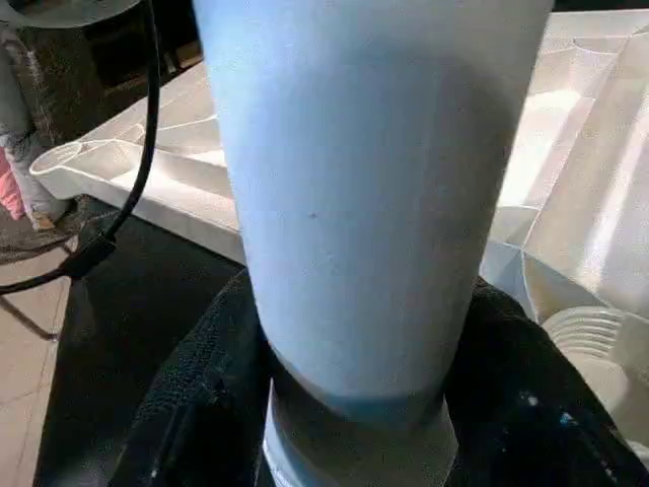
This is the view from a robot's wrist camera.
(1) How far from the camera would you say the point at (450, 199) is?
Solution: 5.2 cm
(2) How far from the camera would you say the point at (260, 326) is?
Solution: 7.5 cm
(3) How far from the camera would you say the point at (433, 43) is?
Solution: 4.2 cm
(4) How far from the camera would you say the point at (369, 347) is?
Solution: 6.3 cm
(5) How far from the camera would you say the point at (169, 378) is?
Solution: 6.2 cm
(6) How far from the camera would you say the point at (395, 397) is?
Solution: 7.0 cm
